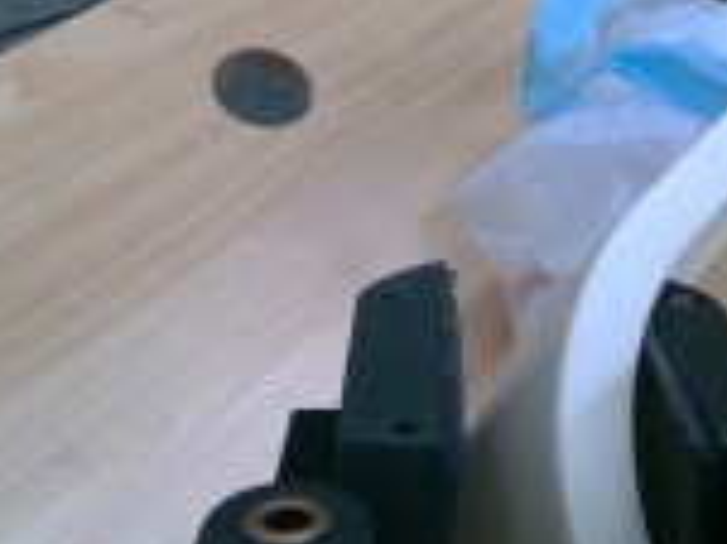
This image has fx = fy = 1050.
Question: What's the z-distance of point [137, 272] from the camera? In centimeters, please. Just the number.
Answer: 45.1

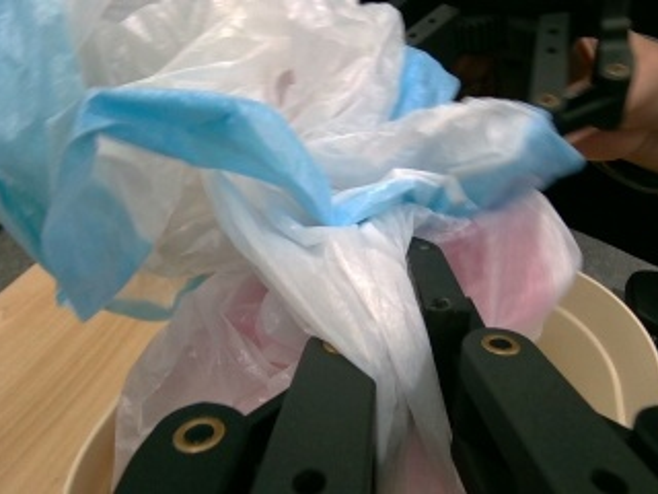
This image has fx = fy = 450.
Question: What's the z-distance of point [469, 344] from the camera? In centimeters, please. Just the number.
Answer: 7.0

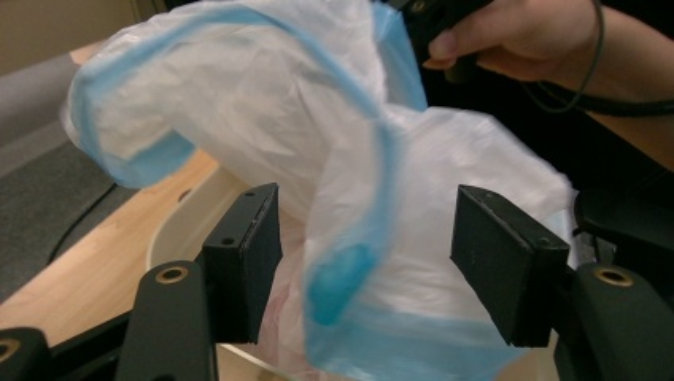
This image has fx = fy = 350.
Question: What's the z-distance of point [533, 16] from the camera? In centimeters, please. Just the number.
Answer: 18.3

